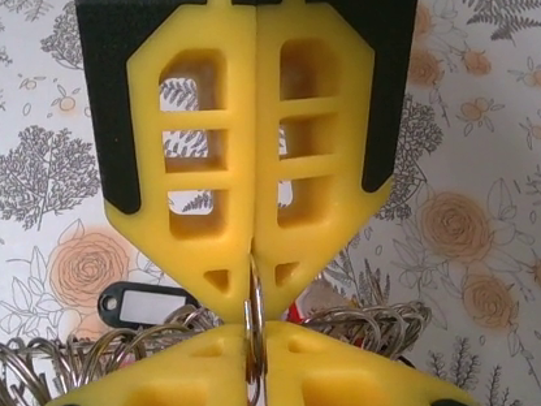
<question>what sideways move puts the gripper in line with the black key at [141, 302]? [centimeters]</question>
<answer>Left 5.2 cm</answer>
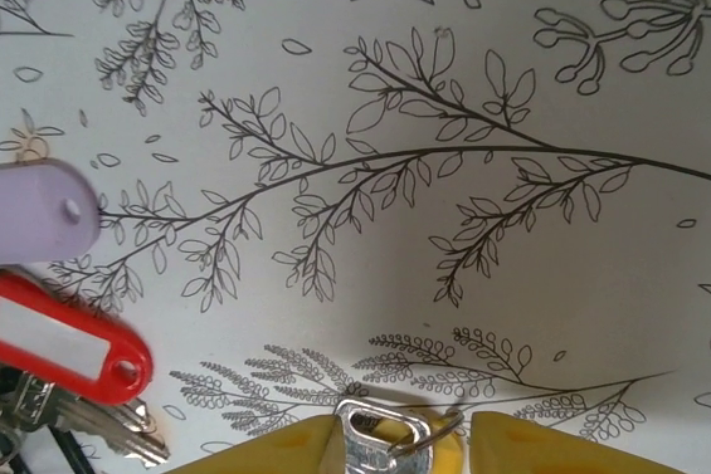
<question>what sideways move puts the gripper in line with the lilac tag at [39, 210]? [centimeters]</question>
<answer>Left 8.6 cm</answer>
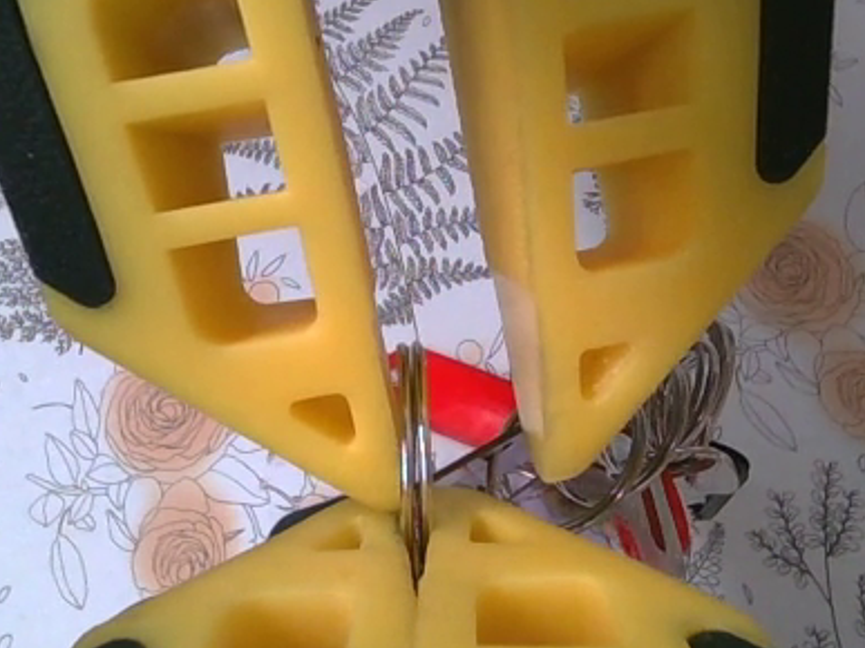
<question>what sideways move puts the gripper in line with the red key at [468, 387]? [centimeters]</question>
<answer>Right 1.8 cm</answer>
